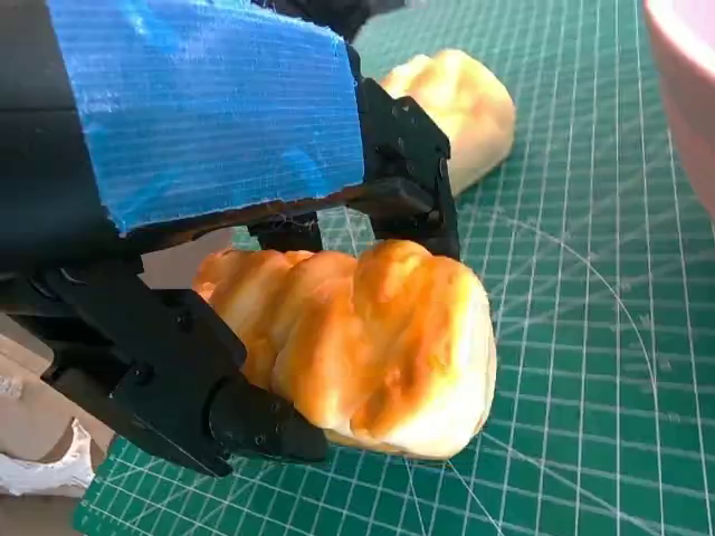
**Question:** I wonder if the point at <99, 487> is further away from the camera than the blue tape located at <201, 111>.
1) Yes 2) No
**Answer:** 1

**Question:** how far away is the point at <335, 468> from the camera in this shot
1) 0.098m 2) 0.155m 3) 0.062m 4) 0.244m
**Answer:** 2

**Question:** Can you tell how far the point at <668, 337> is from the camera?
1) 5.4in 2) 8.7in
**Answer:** 1

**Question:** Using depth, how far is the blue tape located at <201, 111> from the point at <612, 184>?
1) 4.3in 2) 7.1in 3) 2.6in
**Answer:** 2

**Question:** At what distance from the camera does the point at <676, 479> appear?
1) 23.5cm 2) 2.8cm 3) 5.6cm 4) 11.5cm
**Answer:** 4

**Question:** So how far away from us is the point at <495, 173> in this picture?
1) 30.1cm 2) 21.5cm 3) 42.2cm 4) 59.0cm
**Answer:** 2

